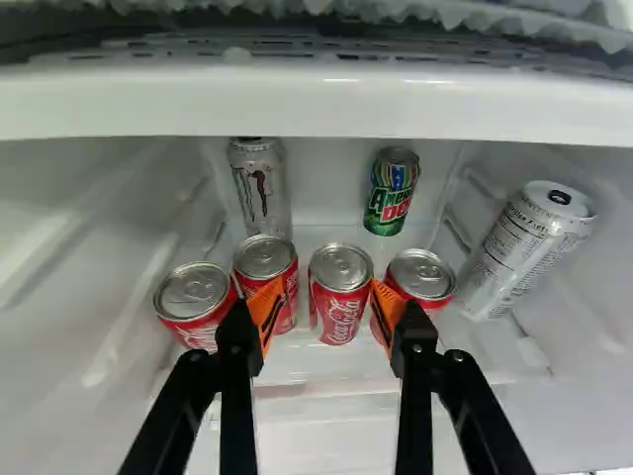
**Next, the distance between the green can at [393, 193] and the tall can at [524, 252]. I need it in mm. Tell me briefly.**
About 163 mm apart.

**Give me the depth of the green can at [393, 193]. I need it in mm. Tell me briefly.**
320 mm.

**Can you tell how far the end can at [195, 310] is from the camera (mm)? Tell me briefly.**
It's roughly 170 mm from the lens.

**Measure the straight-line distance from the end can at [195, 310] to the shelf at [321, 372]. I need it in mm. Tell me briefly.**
The distance is about 140 mm.

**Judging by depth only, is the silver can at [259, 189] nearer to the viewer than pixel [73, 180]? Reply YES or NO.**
NO.

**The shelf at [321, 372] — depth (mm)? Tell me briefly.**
Somewhere near 239 mm.

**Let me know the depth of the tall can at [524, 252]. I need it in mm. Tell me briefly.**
That's 202 mm.

